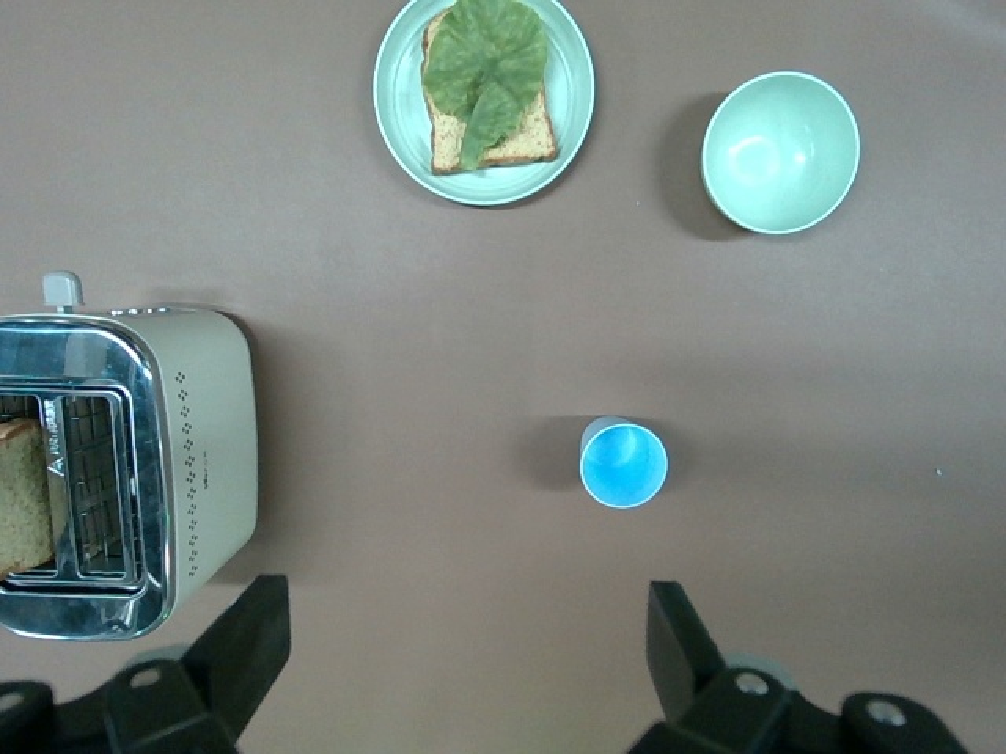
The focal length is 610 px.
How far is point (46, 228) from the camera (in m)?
0.59
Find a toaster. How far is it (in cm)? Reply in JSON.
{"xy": [142, 396], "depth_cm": 43.4}
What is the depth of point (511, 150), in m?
0.55
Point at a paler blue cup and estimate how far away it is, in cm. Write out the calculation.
Pixel: (623, 459)
Opposite edges: (580, 462), (667, 462)
Apparent size = 667 − 580 = 87 px
Physical size ≈ 8.1 cm
Distance = focal length × physical size / apparent size = 610 × 8.1 / 87 = 56.8 cm
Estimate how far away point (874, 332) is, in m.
0.60
